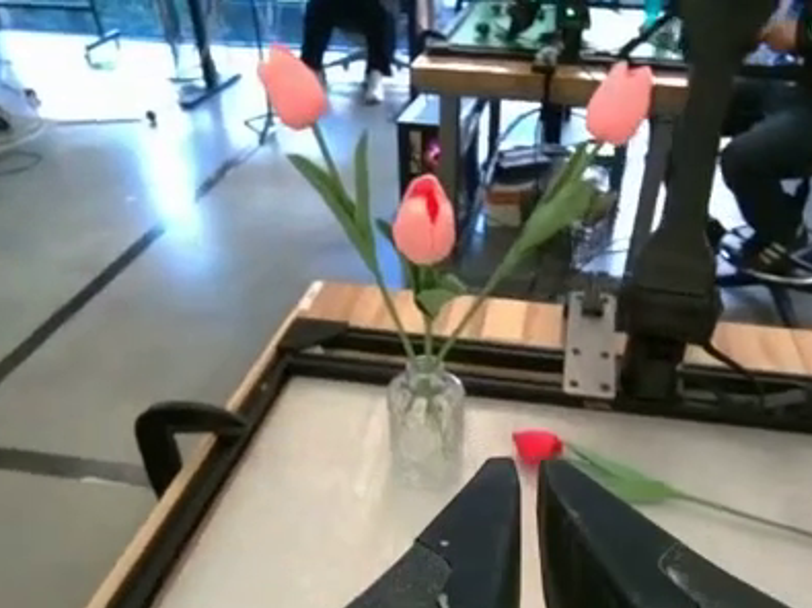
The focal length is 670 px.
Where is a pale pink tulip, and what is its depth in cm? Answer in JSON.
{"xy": [424, 218], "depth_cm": 30.8}
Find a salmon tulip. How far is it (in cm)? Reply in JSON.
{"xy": [290, 83], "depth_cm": 40.0}
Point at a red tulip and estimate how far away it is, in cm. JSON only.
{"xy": [537, 444], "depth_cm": 58.2}
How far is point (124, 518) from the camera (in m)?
1.58
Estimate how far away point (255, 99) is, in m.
4.10
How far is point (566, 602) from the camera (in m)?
0.08
